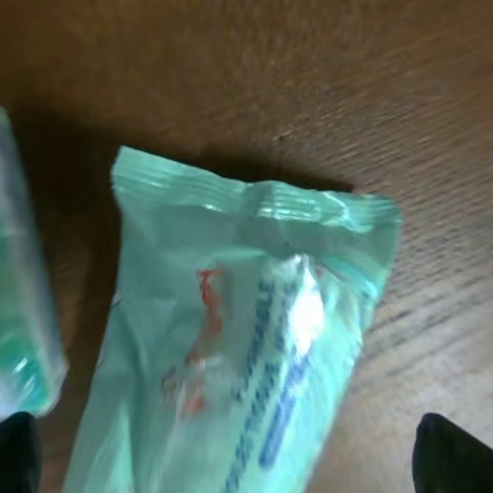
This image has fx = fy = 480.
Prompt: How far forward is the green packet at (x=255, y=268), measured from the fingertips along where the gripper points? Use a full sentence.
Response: The green packet at (x=255, y=268) lies ahead of the gripper tips, along the gripper axis, by 2.1 centimeters.

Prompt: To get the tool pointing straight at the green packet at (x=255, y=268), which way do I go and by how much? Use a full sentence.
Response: To aim the arm at the green packet at (x=255, y=268), jog it 0.8 centimeters to the right and 2.8 centimeters up.

